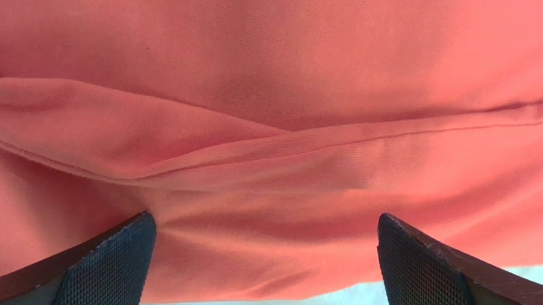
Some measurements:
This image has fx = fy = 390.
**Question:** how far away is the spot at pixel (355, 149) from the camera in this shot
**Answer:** Around 6.3 in.

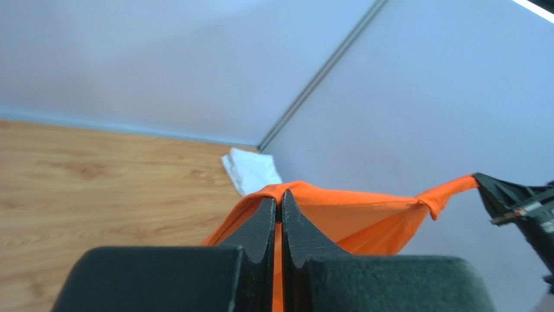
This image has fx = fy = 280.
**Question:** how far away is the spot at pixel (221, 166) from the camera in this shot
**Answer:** Around 40.2 in.

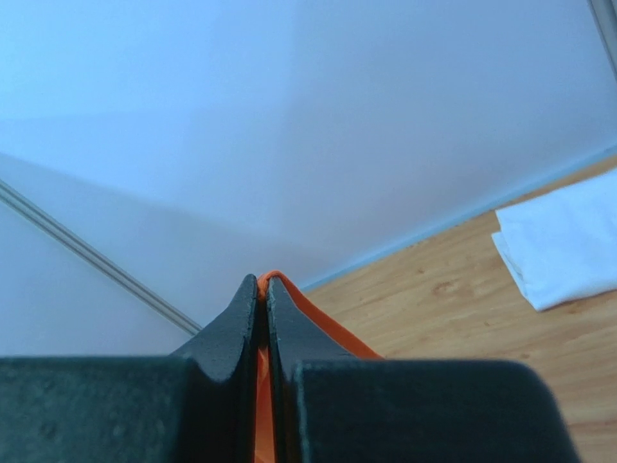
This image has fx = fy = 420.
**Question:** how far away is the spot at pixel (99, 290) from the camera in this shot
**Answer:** Around 42.4 in.

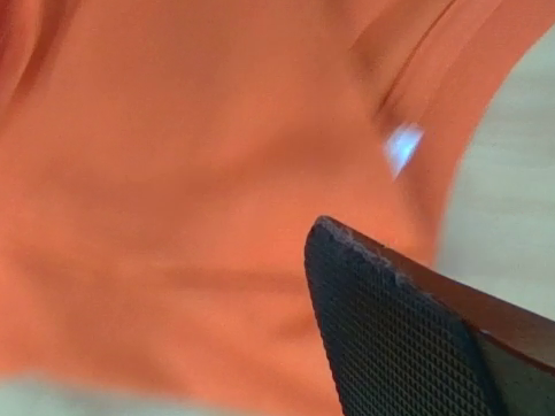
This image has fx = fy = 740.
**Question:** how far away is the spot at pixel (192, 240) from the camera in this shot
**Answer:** Around 10.4 in.

